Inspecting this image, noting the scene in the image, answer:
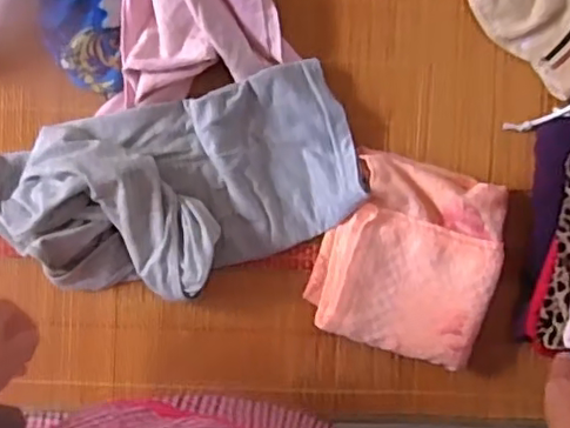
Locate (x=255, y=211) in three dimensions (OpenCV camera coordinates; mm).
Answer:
(-33, -2, 700)

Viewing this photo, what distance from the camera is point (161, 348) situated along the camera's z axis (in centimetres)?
69.1

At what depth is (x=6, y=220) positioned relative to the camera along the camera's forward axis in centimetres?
63.4

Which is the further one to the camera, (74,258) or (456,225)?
(456,225)

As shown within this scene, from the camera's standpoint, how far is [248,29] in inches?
26.87

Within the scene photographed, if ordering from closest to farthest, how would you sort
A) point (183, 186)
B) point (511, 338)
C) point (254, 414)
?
point (254, 414) → point (183, 186) → point (511, 338)

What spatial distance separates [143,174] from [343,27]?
0.26m

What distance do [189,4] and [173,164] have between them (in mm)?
154

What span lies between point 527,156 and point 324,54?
0.24m

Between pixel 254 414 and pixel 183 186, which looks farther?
pixel 183 186

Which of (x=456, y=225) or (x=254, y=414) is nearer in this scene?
(x=254, y=414)

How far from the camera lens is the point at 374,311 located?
712mm

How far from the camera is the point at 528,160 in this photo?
30.61 inches

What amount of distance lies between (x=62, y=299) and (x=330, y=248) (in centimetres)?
27.9

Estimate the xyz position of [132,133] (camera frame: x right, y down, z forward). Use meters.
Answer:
(-0.155, -0.080, 0.670)

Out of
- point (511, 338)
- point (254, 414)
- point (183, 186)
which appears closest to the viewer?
point (254, 414)

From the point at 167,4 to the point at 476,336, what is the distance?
45.8 cm

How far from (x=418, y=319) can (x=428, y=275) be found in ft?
0.15

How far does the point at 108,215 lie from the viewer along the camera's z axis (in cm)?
65.1

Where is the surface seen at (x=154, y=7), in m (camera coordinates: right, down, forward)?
(-0.130, -0.200, 0.665)

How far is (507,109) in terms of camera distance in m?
0.78

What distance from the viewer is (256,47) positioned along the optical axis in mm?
691

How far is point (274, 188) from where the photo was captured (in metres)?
0.71
